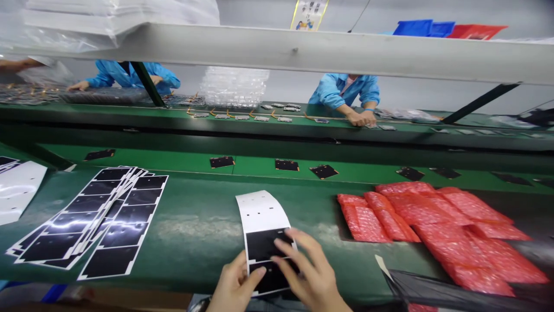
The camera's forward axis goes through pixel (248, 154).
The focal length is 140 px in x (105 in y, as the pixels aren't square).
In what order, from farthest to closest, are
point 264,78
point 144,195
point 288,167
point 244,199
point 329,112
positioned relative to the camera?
point 329,112, point 264,78, point 288,167, point 144,195, point 244,199

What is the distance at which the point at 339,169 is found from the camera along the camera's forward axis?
1.849 ft

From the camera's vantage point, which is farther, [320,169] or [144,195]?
[320,169]

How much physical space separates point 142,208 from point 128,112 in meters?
0.861

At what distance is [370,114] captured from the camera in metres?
0.900

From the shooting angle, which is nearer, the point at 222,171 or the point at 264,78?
the point at 222,171

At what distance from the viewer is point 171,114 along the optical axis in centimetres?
87.7

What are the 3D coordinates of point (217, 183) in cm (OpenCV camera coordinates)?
(-10.5, 13.3, 46.5)

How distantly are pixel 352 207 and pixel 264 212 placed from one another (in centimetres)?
27.9

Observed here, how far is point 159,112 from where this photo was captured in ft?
2.913

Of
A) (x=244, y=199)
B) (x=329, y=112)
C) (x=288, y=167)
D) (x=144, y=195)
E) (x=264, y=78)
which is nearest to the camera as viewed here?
(x=244, y=199)

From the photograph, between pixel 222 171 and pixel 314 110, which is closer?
pixel 222 171

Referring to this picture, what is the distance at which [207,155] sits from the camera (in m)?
0.584

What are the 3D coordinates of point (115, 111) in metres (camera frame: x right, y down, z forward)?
(-0.832, -0.354, 0.850)

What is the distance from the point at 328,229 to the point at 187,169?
0.522m

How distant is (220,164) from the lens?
21.39 inches

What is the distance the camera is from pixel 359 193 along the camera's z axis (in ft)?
1.472

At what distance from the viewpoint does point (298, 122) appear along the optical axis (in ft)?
2.827

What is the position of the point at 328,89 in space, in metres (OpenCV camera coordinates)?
(0.551, -0.579, 0.922)

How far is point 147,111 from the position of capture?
88.9cm

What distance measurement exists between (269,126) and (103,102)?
46.06 inches

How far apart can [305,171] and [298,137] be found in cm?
33.5

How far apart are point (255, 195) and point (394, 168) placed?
0.651m
